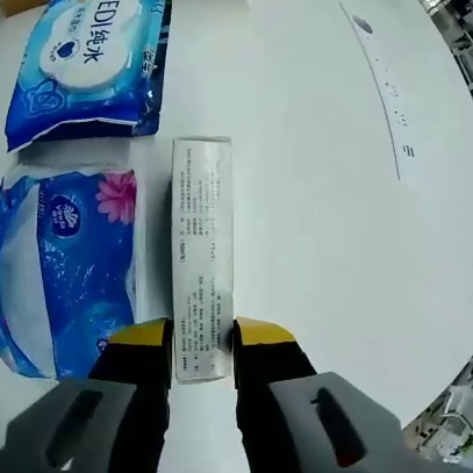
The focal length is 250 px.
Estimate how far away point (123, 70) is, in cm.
13.6
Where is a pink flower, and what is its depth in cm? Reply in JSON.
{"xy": [115, 198], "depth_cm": 12.7}
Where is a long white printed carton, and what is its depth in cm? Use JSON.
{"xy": [202, 252], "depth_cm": 10.5}
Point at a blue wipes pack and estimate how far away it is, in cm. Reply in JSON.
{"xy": [91, 55], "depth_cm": 13.2}
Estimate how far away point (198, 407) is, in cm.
15.8
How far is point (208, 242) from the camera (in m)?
0.106
